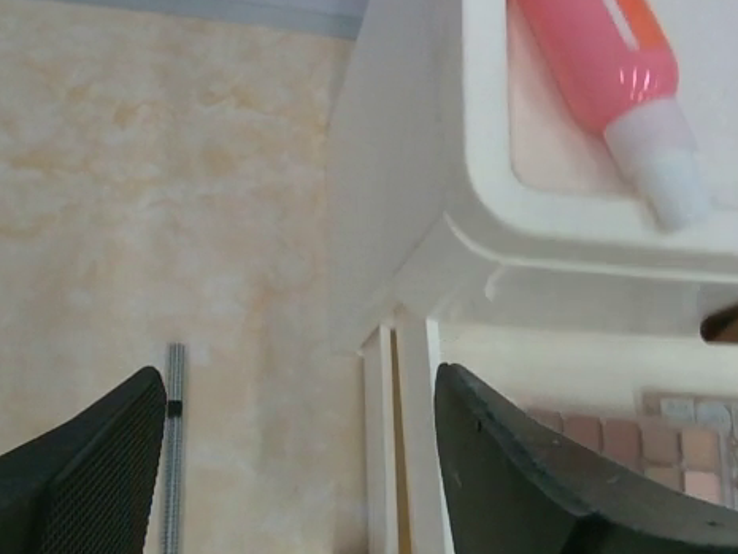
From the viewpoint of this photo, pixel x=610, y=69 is twenty-two centimetres away.
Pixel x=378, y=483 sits forty-one centimetres from the camera.
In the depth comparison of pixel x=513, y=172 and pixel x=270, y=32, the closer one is pixel x=513, y=172.
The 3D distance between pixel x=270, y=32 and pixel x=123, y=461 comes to forty-six centimetres.
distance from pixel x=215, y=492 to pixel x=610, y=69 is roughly thirty-one centimetres
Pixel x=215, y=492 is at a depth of forty centimetres.
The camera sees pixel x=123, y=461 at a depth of eleven centimetres.
